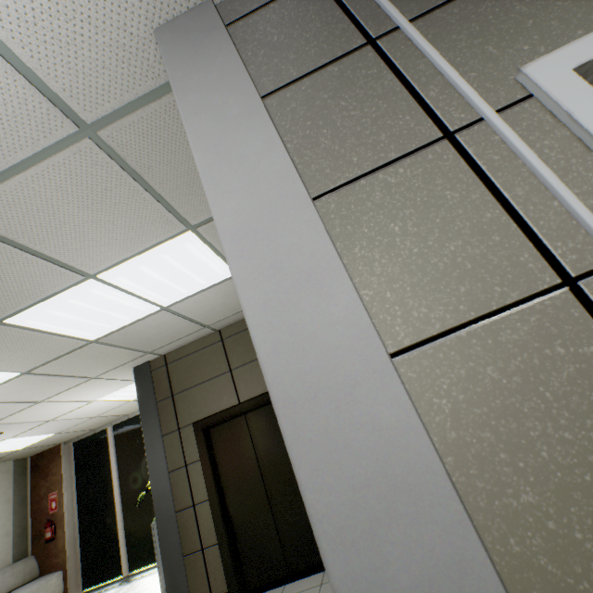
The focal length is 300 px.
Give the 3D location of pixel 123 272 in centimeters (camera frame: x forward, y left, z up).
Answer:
(270, 157, 22)

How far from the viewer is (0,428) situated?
16.8 ft

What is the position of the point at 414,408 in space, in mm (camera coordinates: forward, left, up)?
(629, -251, -237)

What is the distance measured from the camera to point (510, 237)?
0.72 metres

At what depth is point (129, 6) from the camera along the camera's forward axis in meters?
1.23

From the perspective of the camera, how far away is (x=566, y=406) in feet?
1.95

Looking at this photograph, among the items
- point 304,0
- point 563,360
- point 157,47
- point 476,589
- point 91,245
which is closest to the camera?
point 476,589

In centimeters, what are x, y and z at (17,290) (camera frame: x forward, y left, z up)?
(242, 228, 5)

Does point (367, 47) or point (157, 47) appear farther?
point (157, 47)

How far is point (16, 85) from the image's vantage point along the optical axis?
52.2 inches

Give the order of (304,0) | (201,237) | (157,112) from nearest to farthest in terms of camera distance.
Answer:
(304,0) → (157,112) → (201,237)

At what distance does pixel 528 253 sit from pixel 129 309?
11.6 feet

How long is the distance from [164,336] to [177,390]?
0.94 m

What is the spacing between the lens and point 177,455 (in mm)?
4250

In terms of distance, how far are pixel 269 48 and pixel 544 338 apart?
1.33 meters

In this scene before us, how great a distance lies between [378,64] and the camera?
1.00 metres

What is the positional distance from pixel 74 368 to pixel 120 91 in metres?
3.94

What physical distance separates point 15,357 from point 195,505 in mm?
2853

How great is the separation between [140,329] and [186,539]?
282 centimetres

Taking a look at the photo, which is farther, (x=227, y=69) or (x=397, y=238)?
(x=227, y=69)

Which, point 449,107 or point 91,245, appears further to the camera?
point 91,245

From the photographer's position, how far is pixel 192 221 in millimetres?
2445

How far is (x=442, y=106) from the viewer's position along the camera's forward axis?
885 mm
